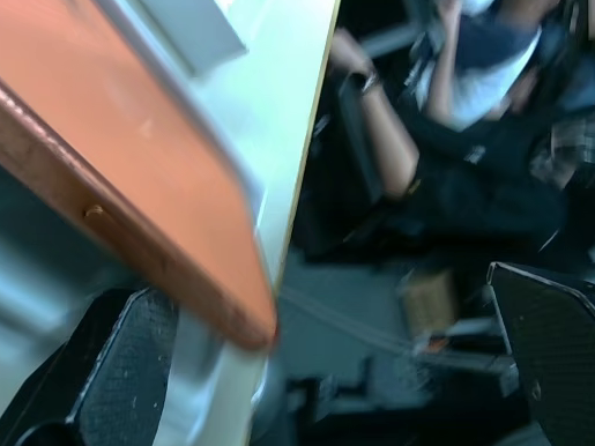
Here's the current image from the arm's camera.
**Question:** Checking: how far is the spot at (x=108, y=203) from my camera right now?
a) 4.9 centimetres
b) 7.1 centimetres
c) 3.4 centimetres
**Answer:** b)

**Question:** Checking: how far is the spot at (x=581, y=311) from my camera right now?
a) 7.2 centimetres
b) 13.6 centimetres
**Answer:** a)

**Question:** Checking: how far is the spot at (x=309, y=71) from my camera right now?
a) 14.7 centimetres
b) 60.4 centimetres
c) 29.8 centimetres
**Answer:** c)

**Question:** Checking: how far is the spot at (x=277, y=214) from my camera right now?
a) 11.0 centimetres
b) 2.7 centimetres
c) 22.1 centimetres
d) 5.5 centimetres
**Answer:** c)

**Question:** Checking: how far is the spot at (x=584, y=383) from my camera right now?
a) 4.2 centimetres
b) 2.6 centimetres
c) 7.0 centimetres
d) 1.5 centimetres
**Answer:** c)

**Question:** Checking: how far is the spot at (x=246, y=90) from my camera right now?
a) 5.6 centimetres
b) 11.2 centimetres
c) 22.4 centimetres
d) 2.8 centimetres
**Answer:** c)

